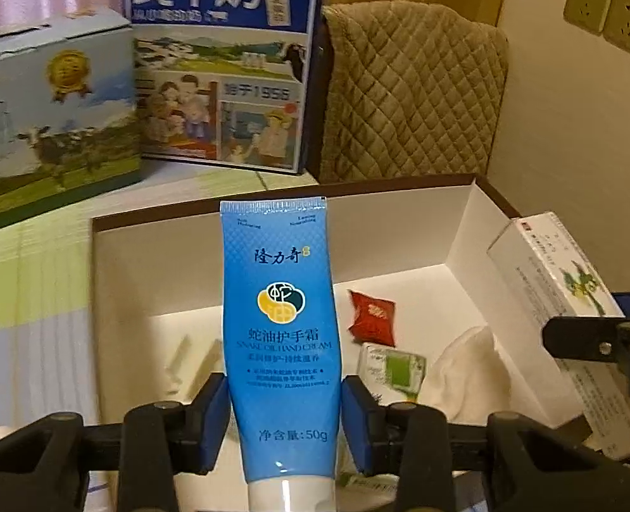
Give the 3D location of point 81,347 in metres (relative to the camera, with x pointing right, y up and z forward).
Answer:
(-0.201, -0.079, 0.368)

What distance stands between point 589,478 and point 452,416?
266 mm

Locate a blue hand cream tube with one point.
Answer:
(278, 330)

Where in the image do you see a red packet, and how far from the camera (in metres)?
[373, 318], 0.403 metres

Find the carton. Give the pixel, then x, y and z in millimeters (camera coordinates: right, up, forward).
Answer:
(563, 311), at (113, -24, 193)

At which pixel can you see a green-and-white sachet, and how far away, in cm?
(396, 368), 35.6 cm

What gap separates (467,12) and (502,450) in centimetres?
85.2

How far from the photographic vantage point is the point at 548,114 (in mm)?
769

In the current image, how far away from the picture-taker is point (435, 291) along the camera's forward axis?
470 millimetres

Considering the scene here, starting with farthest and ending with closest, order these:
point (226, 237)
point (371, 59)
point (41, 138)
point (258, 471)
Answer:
1. point (371, 59)
2. point (41, 138)
3. point (226, 237)
4. point (258, 471)

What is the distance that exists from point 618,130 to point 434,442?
784mm

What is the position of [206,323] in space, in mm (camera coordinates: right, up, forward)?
(-95, -59, 405)

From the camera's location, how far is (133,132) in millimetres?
504

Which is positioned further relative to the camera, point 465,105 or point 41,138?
point 465,105

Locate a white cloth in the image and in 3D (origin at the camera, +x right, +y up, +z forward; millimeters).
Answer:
(465, 374), at (110, -85, 323)

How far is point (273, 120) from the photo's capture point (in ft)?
1.796

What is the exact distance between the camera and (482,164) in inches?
35.76

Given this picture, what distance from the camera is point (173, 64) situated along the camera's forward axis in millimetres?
503

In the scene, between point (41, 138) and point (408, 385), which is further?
point (41, 138)

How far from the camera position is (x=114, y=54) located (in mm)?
428

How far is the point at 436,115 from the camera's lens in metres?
0.778

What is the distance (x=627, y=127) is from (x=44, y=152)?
0.833 meters
